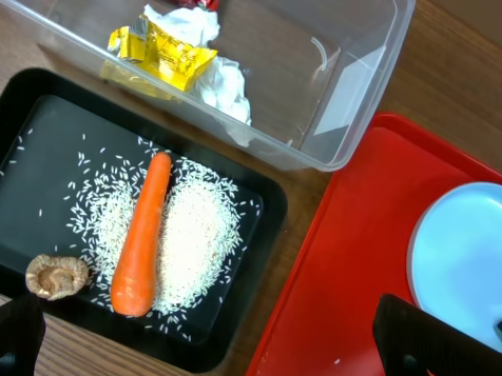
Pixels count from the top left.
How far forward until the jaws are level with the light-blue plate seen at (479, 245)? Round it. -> 26 cm
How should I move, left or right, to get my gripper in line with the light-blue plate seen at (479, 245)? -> Right
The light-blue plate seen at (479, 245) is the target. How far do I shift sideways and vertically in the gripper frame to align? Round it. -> Right by 31 cm, then down by 16 cm
